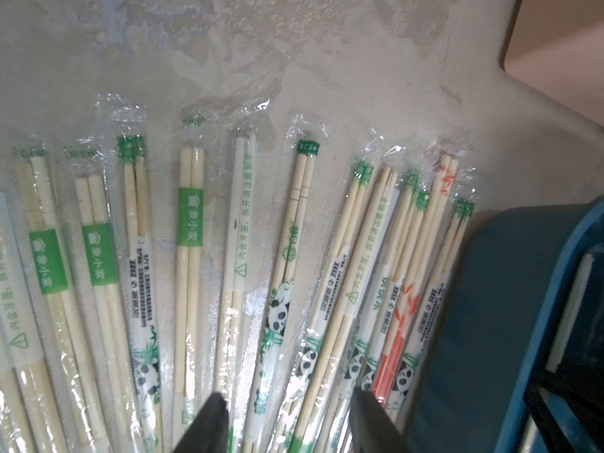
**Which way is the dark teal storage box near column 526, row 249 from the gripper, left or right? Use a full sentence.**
To grasp the dark teal storage box near column 526, row 249, the jaws have to slide right.

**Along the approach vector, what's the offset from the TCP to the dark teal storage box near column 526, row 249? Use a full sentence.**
Looking down the gripper's axis, the fingertips are behind the dark teal storage box near column 526, row 249 by 70 mm.

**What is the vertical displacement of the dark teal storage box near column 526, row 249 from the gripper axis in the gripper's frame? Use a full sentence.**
The gripper's vertical error to the dark teal storage box near column 526, row 249, expressed in its own frame, is 12 mm up.

